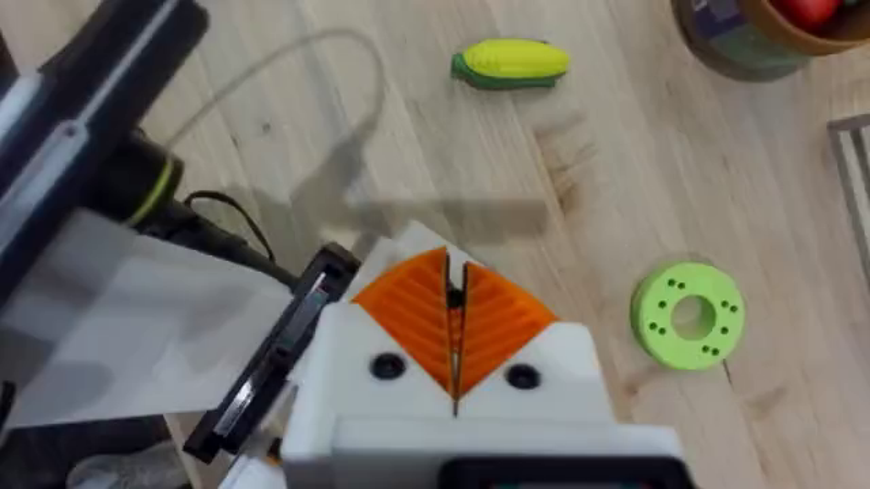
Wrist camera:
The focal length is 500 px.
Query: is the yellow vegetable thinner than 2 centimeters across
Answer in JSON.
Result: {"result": false}
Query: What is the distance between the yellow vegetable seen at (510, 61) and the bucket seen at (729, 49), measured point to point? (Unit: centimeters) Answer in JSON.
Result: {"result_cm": 16.7}
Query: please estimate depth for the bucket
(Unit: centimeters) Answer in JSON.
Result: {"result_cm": 37.6}
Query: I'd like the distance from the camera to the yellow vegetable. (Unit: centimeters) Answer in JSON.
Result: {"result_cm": 37.0}
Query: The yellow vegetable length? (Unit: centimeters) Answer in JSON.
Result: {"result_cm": 9.1}
